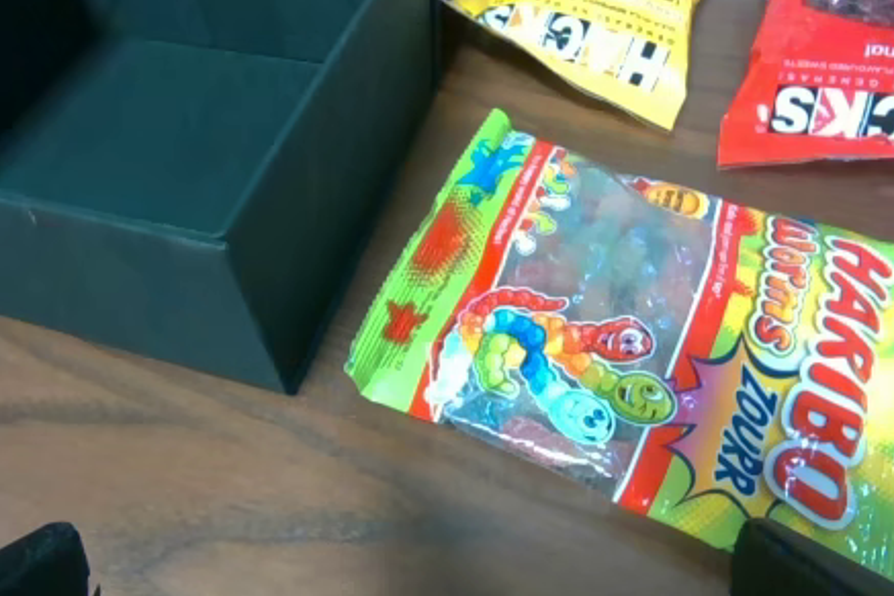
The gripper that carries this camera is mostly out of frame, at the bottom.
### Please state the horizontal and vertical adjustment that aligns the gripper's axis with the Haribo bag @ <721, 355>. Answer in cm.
Go 9.8 centimetres to the right and 2.0 centimetres down.

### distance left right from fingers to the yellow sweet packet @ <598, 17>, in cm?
Probably 8.8 centimetres to the right.

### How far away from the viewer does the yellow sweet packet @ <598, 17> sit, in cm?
Somewhere near 29.9 centimetres.

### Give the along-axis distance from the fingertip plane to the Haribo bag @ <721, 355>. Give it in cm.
Around 11.1 centimetres forward.

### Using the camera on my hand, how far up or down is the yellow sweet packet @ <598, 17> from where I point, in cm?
7.6 centimetres up in the wrist view.

